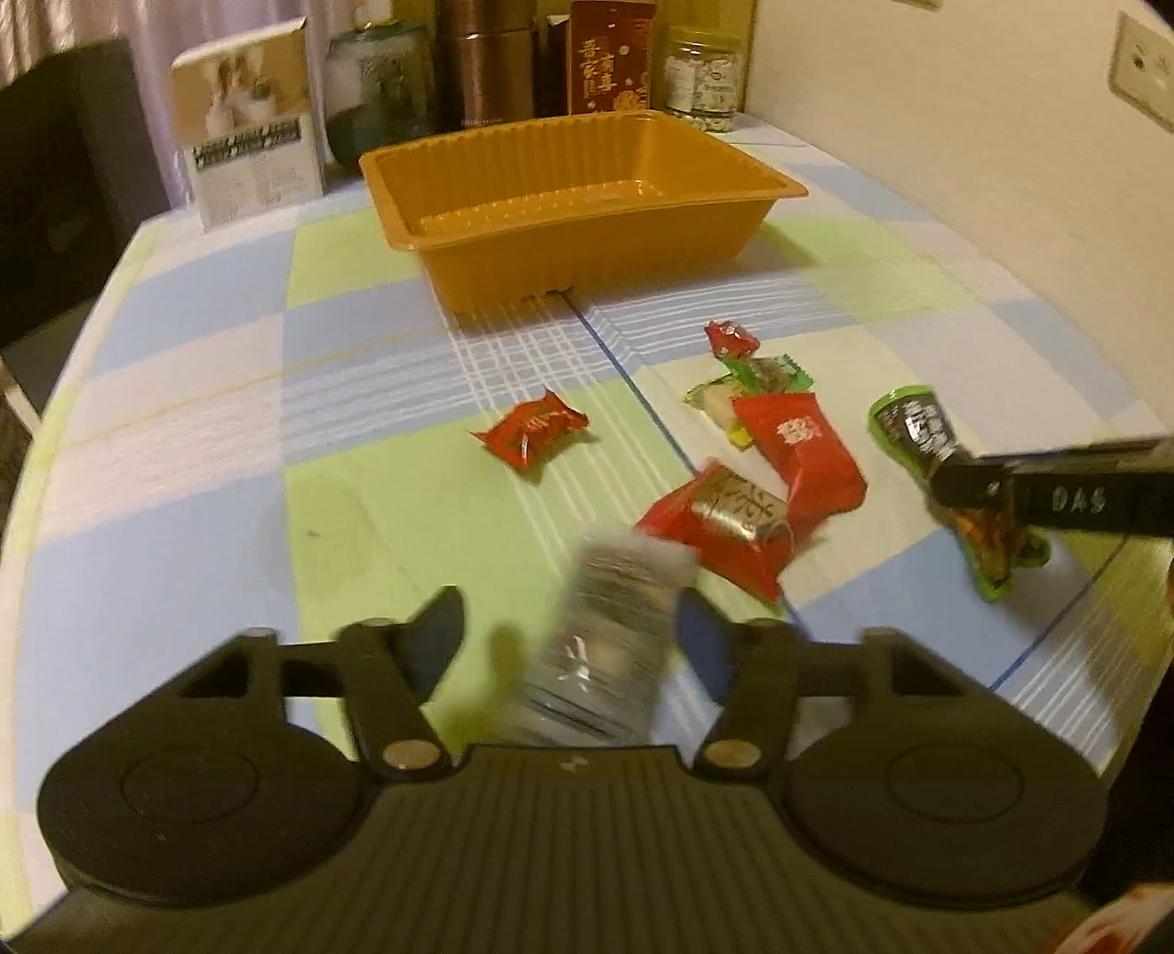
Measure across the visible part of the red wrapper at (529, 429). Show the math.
Real span ~ 3.9 cm
Opposite edges: (494, 454), (566, 405)
Span in pixels = sqrt((566 - 494)**2 + (454 - 405)**2) = 87 px
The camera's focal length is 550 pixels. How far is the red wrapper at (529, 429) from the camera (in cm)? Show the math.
Depth = focal length * real span / span in pixels = 550 * 3.9 / 87 = 24.7 cm
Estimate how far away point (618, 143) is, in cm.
42.8
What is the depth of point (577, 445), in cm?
24.9
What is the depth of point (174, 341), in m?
0.302
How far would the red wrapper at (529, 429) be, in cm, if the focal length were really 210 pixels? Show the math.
Depth = focal length * real span / span in pixels = 210 * 3.9 / 87 = 9.4 cm
